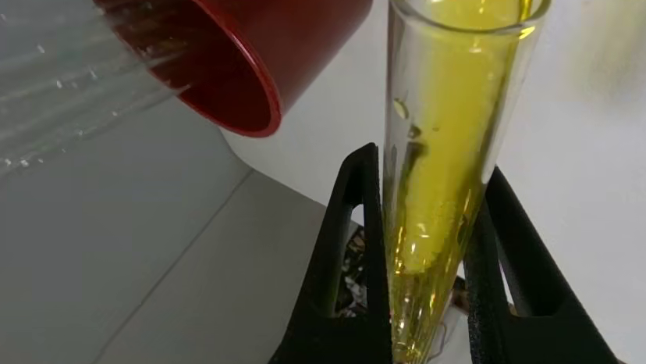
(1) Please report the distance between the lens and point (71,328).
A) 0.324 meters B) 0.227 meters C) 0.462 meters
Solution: C) 0.462 meters
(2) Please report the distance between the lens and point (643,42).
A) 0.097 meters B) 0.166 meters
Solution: B) 0.166 meters
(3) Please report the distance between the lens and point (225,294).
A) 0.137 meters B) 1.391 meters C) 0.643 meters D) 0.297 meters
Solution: C) 0.643 meters
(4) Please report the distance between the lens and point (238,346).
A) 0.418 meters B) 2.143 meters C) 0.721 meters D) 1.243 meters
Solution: C) 0.721 meters
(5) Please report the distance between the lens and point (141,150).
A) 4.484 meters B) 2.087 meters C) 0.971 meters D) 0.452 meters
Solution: D) 0.452 meters
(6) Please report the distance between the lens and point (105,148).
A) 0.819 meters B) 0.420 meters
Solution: B) 0.420 meters
